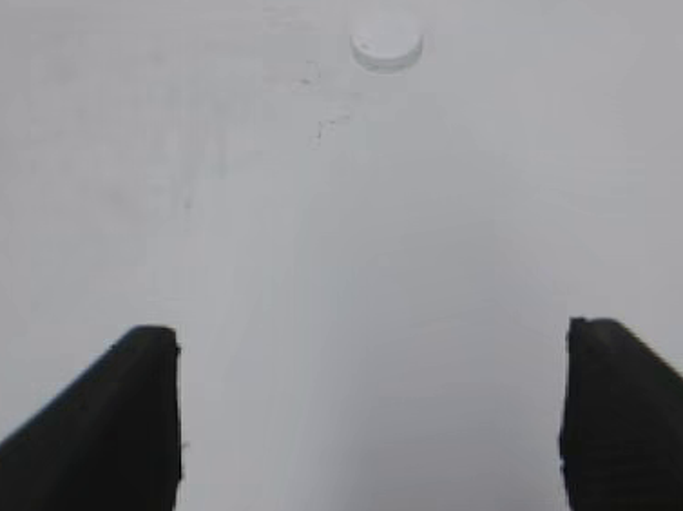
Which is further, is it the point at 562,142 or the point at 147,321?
the point at 562,142

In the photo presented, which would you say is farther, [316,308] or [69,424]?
[316,308]

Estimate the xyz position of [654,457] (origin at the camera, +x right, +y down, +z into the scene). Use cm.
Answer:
(3.1, 2.0, 8.9)

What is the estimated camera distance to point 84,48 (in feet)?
1.659

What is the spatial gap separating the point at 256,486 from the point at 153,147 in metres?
0.189

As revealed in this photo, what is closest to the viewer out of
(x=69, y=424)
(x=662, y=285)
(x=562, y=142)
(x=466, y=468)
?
(x=69, y=424)

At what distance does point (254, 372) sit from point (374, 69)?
7.54 inches

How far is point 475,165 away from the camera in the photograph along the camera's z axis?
1.466 ft

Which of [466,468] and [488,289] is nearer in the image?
[466,468]

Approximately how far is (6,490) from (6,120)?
17.01 inches

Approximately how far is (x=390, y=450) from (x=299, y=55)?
235 millimetres

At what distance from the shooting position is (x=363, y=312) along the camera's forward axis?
0.403 metres

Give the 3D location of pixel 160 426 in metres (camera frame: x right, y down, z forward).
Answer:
(-0.022, 0.021, 0.111)

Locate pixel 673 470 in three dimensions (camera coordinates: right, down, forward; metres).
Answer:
(0.032, 0.020, 0.085)

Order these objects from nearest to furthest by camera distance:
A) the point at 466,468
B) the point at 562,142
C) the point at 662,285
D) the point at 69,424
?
the point at 69,424
the point at 466,468
the point at 662,285
the point at 562,142

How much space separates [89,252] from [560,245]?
22.3 cm

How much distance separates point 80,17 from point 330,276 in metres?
0.234

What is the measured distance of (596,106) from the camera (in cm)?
46.6

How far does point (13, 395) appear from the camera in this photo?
0.389m

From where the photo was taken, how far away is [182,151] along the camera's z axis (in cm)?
46.0

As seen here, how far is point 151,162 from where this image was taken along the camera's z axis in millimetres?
457

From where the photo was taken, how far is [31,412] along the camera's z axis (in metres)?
0.384

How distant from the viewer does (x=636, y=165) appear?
17.43 inches
